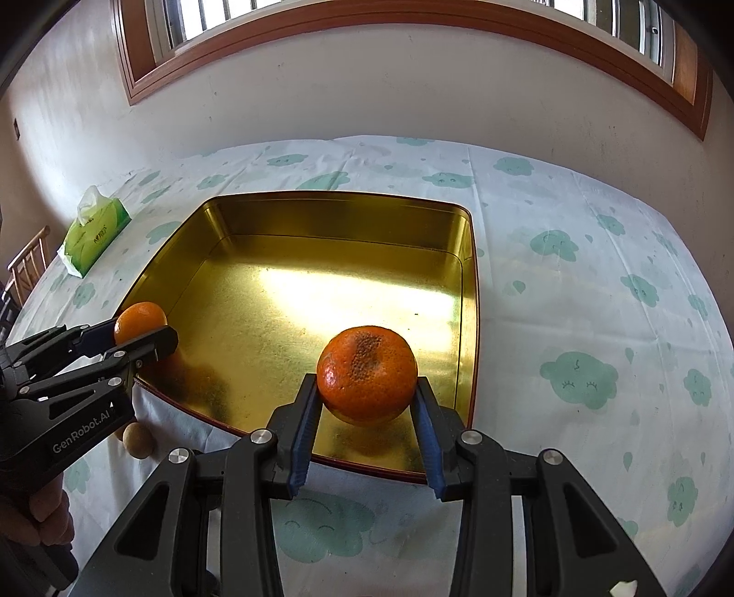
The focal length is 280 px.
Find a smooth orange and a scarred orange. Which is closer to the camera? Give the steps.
Smooth orange: at (141, 318), depth: about 13.7 cm
Scarred orange: at (365, 369), depth: about 10.1 cm
Comparison: 10.1 < 13.7
Closer to the camera: scarred orange
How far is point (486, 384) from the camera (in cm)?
15.8
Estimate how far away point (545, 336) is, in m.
0.17
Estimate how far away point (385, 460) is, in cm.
13.6
